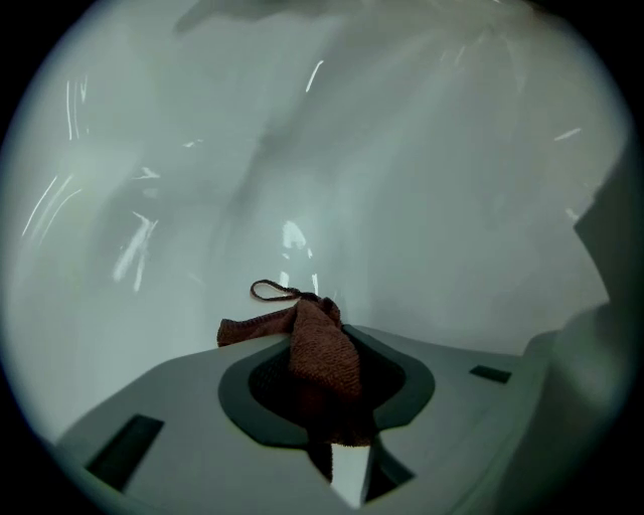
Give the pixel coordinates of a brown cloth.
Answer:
[324, 351]

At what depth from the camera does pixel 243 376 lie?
0.052m

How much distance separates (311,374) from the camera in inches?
2.57

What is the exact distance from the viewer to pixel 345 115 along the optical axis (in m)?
0.171
